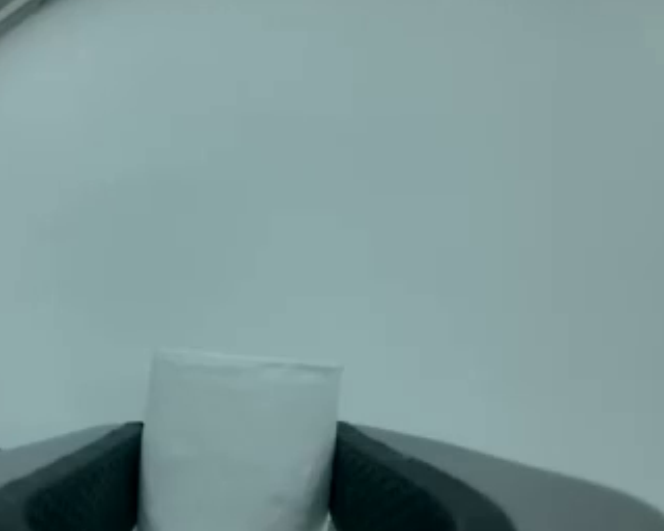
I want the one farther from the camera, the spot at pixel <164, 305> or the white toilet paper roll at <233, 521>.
Probably the spot at pixel <164, 305>.
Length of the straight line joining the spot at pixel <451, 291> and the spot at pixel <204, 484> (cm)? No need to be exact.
I get 26cm.
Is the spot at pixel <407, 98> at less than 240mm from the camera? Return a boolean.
False
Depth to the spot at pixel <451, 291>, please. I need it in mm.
I'd say 286mm.
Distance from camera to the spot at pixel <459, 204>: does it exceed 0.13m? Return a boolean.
True
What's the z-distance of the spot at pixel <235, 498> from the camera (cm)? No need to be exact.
It's roughly 7cm from the lens.
